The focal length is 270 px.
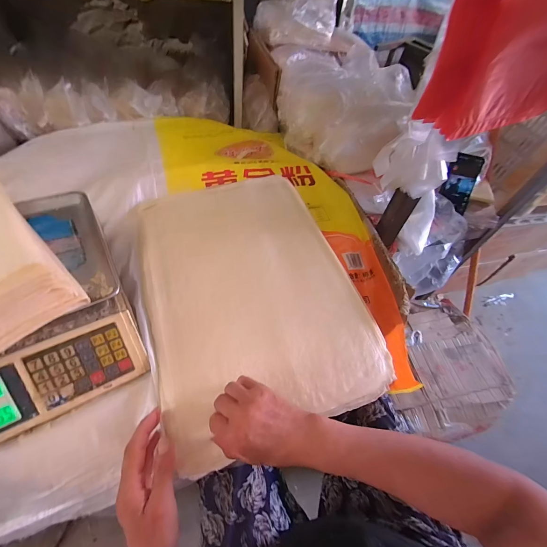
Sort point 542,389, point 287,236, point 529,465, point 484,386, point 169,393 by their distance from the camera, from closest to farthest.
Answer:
point 169,393
point 287,236
point 484,386
point 529,465
point 542,389

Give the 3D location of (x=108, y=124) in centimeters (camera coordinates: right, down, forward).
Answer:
(-45.2, -40.6, 74.1)

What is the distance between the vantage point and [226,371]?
15.80 inches

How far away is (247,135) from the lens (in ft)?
2.673

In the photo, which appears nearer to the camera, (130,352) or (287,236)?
(130,352)

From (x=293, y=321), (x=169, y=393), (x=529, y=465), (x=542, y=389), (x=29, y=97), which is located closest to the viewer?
(x=169, y=393)

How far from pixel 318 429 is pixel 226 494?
0.226m

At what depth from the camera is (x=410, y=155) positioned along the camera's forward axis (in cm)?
39.1

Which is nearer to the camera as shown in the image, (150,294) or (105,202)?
(150,294)

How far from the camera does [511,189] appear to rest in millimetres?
775

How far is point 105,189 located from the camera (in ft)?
1.869

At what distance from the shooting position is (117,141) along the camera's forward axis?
2.327 ft

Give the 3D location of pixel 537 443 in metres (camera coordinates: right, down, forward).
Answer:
(0.993, 0.636, 1.047)

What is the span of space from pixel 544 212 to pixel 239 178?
3.165 feet

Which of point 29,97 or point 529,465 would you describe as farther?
point 529,465

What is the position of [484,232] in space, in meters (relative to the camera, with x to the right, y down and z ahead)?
(0.535, -0.105, 0.693)

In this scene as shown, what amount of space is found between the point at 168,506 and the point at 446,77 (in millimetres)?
518

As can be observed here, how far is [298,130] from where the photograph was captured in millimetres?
770

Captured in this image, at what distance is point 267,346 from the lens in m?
0.429

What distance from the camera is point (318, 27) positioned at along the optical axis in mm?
953

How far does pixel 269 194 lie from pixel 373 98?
1.408 feet

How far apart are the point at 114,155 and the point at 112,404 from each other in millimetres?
580

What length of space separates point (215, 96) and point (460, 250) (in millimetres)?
859
